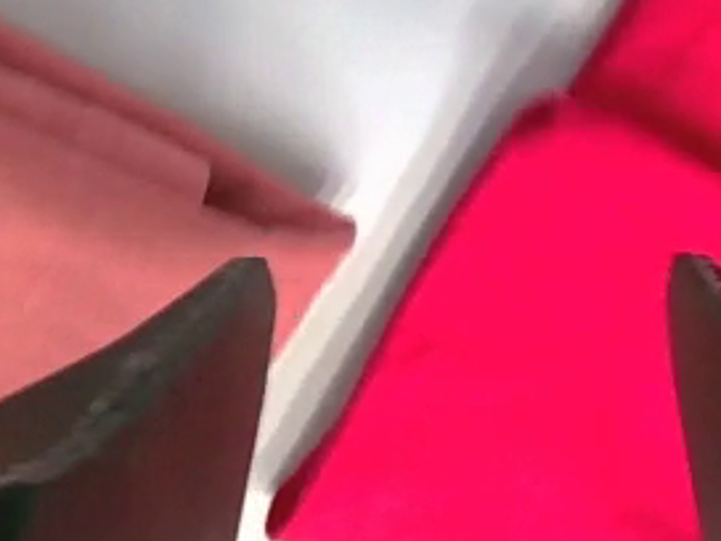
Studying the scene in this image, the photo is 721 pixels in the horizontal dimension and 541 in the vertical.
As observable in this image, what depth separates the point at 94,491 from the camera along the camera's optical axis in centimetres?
8.8

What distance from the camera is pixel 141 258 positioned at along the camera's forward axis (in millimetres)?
169

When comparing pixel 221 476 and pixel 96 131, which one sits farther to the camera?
pixel 96 131

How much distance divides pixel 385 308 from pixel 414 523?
2.40 inches

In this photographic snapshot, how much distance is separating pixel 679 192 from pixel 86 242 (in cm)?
10.7

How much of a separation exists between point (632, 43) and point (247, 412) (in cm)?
9.2

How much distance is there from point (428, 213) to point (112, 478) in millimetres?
112

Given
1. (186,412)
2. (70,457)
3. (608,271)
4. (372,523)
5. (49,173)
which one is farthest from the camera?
(372,523)

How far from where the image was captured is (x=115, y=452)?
0.301 ft

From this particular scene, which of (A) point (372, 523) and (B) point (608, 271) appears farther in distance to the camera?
(A) point (372, 523)

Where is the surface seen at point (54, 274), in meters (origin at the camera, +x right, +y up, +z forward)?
(-0.048, 0.000, 0.170)

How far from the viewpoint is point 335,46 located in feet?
0.57

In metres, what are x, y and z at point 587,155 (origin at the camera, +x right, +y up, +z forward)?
(0.042, 0.022, 0.188)

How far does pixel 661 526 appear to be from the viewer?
0.816 ft

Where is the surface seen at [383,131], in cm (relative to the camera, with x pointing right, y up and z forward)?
(0.4, 2.5, 18.3)

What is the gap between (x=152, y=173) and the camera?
16.7cm

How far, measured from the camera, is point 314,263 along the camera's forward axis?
0.18 meters

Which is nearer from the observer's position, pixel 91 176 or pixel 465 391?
pixel 91 176

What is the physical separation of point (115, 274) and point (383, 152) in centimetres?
5.0

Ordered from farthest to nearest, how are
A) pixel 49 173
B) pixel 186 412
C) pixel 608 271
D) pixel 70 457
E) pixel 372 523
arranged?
pixel 372 523
pixel 608 271
pixel 49 173
pixel 186 412
pixel 70 457

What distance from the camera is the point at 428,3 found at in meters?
0.17

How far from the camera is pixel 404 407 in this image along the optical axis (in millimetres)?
219

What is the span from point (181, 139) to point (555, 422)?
4.07 inches
